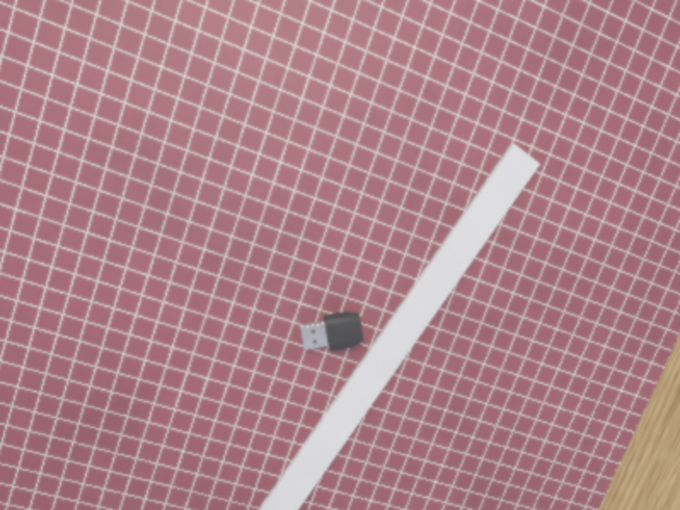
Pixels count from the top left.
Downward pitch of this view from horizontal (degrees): 82
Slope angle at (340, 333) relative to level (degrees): 0
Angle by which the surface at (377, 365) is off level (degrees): 0
